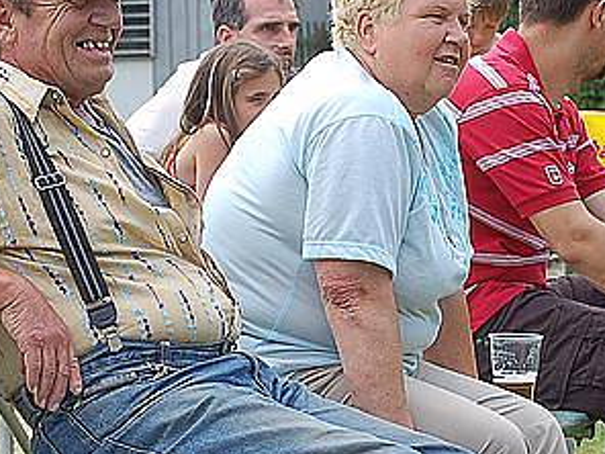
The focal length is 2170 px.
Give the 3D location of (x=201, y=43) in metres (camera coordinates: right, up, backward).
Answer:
(-1.28, 2.32, -27.73)

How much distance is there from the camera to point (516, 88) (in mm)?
4873

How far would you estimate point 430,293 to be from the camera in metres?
4.18

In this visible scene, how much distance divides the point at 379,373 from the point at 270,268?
330mm

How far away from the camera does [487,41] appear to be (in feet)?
18.0

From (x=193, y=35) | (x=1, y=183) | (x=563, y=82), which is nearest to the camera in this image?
(x=1, y=183)

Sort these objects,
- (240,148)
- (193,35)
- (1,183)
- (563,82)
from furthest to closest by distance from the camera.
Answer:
(193,35) > (563,82) > (240,148) > (1,183)

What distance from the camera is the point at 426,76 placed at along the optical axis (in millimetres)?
4099

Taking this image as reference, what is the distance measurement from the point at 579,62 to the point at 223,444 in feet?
6.02

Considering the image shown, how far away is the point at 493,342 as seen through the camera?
16.4ft

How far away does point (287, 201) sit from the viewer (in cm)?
406

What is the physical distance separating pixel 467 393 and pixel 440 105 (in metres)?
0.60

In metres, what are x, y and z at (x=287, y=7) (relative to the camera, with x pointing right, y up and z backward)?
(-0.05, 0.67, -6.70)

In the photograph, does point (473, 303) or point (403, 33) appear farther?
point (473, 303)

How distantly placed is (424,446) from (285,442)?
0.35 metres

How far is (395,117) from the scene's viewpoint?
3975mm

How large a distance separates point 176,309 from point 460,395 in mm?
961

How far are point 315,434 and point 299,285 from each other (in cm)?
68

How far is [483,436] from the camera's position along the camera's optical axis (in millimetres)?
4146

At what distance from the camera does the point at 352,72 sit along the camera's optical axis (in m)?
4.09

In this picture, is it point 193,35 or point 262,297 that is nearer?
point 262,297

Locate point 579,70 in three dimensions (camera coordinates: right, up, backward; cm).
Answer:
(64, 36, -503)
